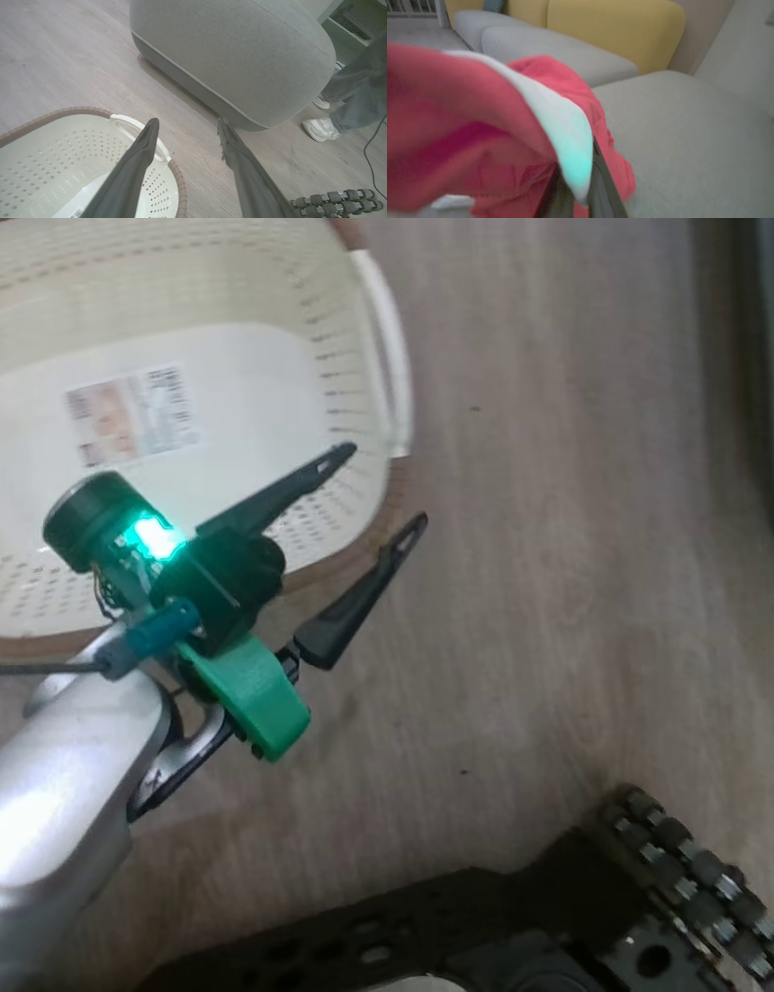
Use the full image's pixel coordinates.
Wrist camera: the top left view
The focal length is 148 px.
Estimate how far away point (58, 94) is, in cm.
37.3
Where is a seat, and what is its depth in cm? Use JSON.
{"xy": [235, 60], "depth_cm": 35.9}
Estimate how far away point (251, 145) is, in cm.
52.4
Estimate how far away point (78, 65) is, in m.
0.453
